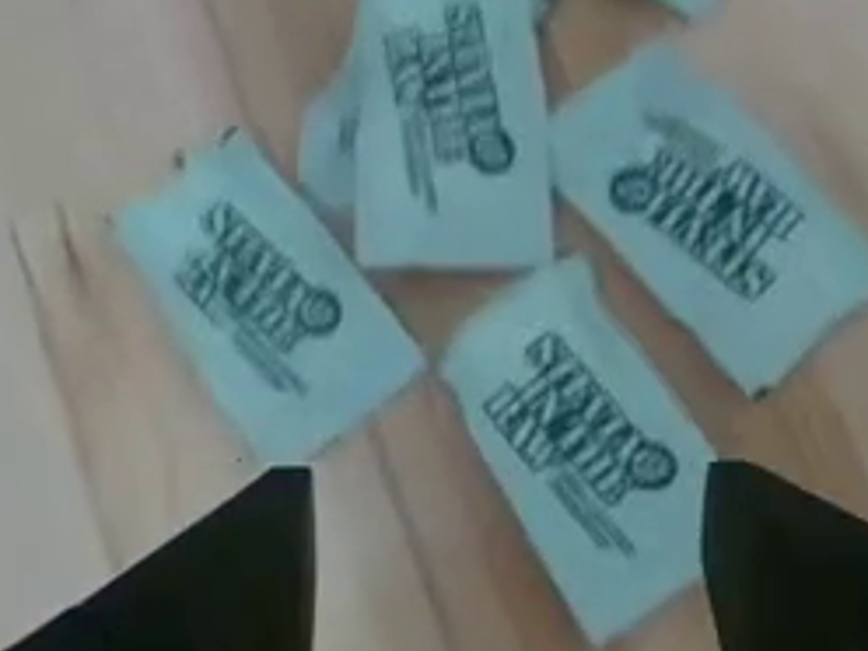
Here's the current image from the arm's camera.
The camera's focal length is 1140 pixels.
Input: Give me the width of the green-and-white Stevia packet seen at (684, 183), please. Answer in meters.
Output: 0.033
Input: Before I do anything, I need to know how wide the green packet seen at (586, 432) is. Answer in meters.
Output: 0.033
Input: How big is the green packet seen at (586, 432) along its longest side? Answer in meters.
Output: 0.059
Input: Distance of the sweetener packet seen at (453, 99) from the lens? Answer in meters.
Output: 0.205
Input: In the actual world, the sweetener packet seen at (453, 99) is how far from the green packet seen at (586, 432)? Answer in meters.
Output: 0.064
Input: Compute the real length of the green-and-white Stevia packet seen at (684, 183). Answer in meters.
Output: 0.059
